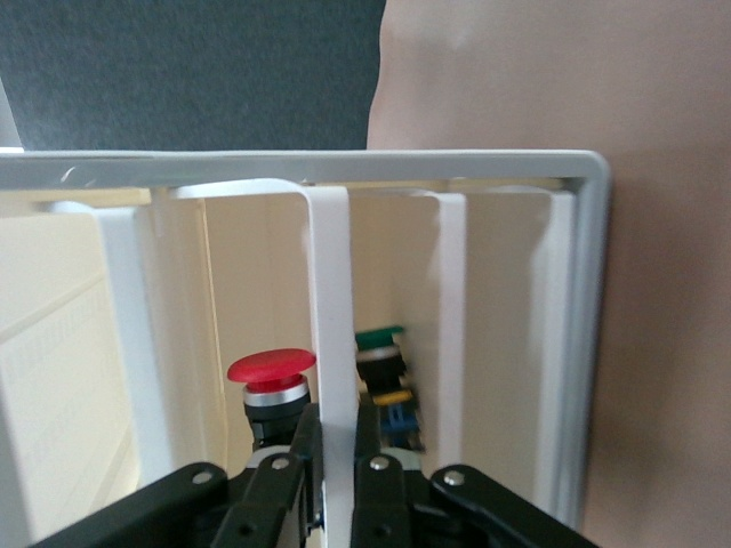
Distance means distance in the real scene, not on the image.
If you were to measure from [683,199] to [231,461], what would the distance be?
0.281m

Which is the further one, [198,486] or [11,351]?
[11,351]

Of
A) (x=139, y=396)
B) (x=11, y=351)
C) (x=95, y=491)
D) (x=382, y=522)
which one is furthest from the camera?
(x=95, y=491)

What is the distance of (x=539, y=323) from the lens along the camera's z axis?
0.813 ft

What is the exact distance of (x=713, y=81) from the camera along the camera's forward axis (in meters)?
0.174

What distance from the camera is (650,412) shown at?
0.692 ft

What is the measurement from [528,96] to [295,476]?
0.268 m

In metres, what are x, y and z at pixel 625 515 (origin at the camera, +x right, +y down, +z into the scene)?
(0.134, 0.124, 0.229)

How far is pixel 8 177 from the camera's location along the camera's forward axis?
0.478ft

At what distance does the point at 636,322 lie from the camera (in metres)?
0.215

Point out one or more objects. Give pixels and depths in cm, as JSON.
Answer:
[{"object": "button", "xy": [272, 394], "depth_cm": 17.9}]

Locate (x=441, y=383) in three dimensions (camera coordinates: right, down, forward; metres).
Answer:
(0.035, 0.050, 0.212)

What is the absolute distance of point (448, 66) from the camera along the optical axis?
0.385m

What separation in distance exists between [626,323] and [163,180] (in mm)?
221

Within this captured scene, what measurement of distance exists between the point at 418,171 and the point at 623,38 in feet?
0.414

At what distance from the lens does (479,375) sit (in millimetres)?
304

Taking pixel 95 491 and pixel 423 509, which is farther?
pixel 95 491

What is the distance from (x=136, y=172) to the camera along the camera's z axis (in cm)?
15.7
